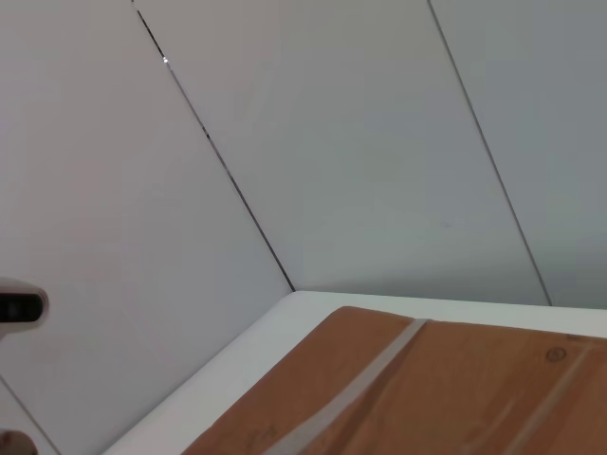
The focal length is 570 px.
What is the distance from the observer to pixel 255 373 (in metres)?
0.893

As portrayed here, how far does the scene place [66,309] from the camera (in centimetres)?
84.7

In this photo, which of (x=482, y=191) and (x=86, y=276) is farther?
(x=86, y=276)

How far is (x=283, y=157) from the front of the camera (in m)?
0.872

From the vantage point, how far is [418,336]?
1.958 feet

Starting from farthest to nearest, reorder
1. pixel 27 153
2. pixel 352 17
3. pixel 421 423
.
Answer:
pixel 27 153 > pixel 352 17 > pixel 421 423

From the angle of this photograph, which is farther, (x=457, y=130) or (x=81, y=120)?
(x=81, y=120)

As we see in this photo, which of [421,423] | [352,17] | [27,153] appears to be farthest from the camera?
[27,153]

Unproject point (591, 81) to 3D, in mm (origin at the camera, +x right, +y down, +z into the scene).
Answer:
(247, -129, 510)

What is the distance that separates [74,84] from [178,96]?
0.158 metres

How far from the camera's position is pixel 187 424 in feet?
2.808

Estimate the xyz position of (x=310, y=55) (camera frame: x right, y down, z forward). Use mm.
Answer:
(1, -212, 703)

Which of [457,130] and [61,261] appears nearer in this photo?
[457,130]

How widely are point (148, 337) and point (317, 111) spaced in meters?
0.454

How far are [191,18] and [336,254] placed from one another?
0.415 meters

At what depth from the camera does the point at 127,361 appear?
896 millimetres

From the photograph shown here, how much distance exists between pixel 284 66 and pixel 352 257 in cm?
30.4

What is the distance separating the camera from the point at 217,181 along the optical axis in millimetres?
994

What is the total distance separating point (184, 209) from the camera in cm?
96.1

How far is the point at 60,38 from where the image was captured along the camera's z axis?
859 mm

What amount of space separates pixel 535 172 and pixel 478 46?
141 mm

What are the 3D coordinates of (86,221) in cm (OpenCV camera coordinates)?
(-33.4, -1.1, 86.7)

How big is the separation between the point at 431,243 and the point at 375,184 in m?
0.105
